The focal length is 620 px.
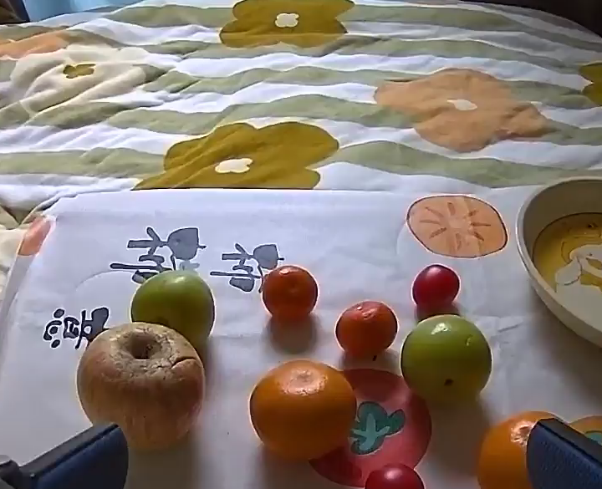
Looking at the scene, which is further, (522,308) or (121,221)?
(121,221)

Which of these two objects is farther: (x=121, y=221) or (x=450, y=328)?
(x=121, y=221)

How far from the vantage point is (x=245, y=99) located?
103.4 cm

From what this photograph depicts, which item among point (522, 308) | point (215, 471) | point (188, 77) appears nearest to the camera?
point (215, 471)

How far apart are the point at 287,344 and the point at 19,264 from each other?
22.1 centimetres

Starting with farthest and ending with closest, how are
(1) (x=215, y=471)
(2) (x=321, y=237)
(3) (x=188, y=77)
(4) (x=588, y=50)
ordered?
1. (4) (x=588, y=50)
2. (3) (x=188, y=77)
3. (2) (x=321, y=237)
4. (1) (x=215, y=471)

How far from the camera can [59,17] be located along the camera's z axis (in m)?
1.353

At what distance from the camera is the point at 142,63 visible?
115.2 cm

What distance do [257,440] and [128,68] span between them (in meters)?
0.951

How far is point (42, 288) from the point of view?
1.451 ft

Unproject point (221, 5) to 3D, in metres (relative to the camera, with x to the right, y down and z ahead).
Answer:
(-0.181, -0.542, 1.333)

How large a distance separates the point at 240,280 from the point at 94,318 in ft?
0.357

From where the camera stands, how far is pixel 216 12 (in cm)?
131.3

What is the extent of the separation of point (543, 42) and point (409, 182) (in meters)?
0.655

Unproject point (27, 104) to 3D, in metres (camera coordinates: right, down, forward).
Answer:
(-0.500, -0.260, 1.044)

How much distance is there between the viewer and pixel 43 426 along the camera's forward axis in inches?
13.87

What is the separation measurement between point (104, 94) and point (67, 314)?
73.8 centimetres

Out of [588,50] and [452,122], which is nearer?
[452,122]

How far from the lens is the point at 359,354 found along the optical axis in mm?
386

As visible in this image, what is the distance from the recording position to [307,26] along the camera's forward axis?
4.103ft

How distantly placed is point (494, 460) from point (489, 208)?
26.8cm

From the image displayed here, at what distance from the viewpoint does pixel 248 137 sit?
3.054 ft

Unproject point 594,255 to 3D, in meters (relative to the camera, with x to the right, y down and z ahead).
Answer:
(0.235, 0.006, 0.463)
